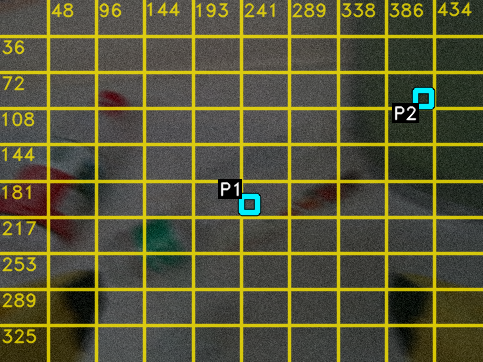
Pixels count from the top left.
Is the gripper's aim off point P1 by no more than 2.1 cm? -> no
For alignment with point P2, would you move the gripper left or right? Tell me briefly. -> That's right.
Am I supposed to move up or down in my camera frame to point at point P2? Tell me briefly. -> Head up to aim at point P2.
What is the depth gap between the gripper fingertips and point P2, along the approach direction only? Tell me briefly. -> About 11.9 cm, forward only.
